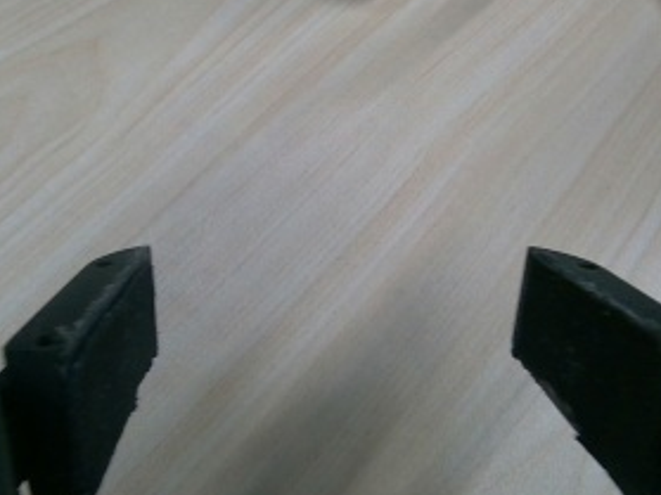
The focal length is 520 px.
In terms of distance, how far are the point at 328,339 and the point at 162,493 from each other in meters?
0.054

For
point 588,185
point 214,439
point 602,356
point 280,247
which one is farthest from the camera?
point 588,185

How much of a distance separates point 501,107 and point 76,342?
0.151 metres

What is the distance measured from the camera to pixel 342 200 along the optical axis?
15.3cm

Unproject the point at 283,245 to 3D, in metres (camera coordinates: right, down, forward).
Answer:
(-0.014, -0.001, 0.145)

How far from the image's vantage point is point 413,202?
15.5 cm

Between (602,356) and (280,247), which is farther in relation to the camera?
(280,247)

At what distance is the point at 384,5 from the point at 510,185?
80mm

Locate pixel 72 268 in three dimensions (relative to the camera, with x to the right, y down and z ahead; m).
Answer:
(-0.070, 0.006, 0.135)

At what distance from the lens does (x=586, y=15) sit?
0.636 feet

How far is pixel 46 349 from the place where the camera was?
0.206 feet

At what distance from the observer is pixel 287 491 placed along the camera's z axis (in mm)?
121

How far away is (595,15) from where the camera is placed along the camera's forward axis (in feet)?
0.638

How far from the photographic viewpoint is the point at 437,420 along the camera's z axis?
5.19 inches

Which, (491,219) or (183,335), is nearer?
(183,335)

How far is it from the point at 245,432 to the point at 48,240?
7.5 centimetres

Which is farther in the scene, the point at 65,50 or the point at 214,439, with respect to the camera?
the point at 65,50

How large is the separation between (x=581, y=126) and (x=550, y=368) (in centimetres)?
11.6

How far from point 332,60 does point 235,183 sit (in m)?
0.057

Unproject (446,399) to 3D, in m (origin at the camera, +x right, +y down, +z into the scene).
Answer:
(0.030, 0.039, 0.134)

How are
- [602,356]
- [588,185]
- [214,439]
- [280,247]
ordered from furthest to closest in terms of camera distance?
[588,185] > [280,247] > [214,439] > [602,356]

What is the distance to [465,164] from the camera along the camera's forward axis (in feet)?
0.534

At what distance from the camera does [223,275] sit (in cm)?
13.9
